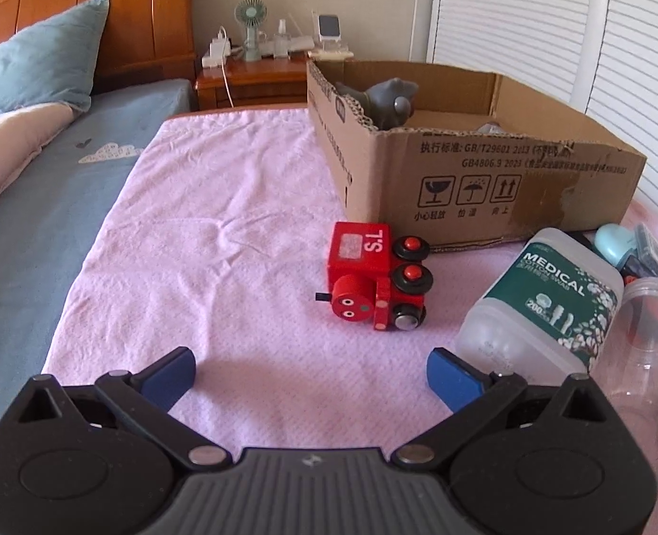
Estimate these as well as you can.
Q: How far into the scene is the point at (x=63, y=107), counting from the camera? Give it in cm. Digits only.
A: 58
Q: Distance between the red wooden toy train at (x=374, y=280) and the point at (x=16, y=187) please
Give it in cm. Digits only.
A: 62
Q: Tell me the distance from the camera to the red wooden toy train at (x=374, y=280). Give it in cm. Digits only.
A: 16
